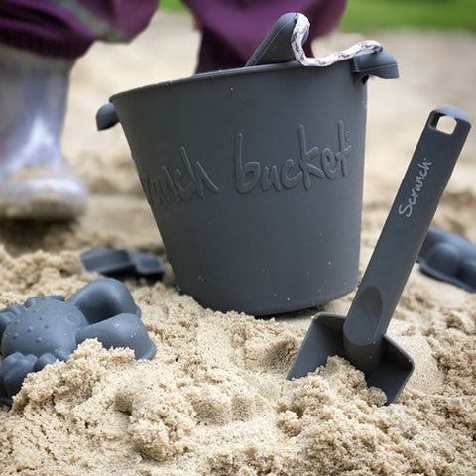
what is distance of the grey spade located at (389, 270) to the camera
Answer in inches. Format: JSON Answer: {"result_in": 26.1}
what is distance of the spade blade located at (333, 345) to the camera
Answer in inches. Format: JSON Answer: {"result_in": 28.2}
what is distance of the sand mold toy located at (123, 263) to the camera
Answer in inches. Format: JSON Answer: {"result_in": 35.5}
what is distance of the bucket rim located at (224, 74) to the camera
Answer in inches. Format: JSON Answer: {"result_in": 28.6}
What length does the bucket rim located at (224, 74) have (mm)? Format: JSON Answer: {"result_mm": 161}
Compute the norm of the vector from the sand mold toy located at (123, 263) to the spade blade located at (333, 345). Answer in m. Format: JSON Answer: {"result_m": 0.248}
